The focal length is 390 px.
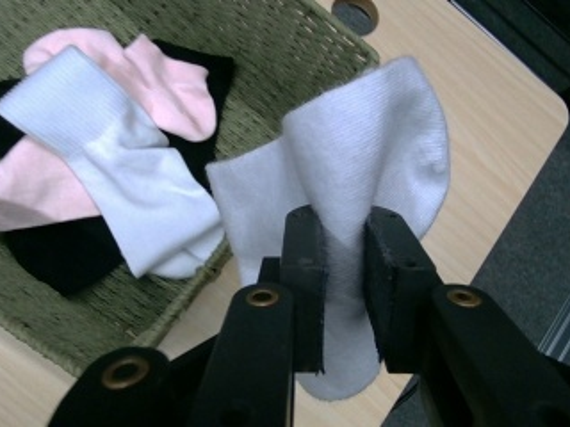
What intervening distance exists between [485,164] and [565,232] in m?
0.983

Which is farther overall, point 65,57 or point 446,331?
point 65,57

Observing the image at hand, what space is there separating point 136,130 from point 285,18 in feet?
0.465

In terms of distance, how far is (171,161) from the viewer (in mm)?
315

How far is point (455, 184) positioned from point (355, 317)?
30.2 cm

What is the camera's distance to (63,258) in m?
0.307

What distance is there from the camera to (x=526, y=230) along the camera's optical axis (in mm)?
1103

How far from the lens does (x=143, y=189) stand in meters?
0.310

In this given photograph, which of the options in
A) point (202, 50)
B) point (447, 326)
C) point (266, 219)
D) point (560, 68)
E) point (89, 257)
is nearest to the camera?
point (447, 326)

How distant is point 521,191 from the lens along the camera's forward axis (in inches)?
15.06

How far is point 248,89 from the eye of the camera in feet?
1.165

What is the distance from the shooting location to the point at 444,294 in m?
0.069

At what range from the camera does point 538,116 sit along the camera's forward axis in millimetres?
396

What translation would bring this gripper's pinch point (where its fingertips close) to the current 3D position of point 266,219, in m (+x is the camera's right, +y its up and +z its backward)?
(-0.022, 0.004, -0.030)

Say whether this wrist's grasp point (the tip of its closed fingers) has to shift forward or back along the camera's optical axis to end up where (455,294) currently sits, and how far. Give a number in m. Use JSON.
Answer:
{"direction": "back", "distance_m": 0.042}

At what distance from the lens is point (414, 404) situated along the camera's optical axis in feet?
3.273

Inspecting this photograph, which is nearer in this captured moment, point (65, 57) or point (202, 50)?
point (65, 57)

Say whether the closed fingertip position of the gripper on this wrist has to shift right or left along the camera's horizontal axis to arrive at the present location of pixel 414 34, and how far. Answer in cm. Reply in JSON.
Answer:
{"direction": "right", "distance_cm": 11.8}

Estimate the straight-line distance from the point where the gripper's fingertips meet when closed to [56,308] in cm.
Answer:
23.6

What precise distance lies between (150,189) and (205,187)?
0.043 m

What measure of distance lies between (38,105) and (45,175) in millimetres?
51

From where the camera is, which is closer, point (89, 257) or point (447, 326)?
point (447, 326)

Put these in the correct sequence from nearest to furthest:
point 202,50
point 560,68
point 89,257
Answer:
point 89,257 → point 202,50 → point 560,68

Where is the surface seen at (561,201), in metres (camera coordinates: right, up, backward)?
(0.845, 0.035, -1.127)

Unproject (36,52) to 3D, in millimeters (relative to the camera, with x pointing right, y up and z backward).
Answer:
(-203, 132, -328)

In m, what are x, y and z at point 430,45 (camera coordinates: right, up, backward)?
(0.150, 0.174, -0.390)

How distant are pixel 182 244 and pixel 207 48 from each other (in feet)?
0.593
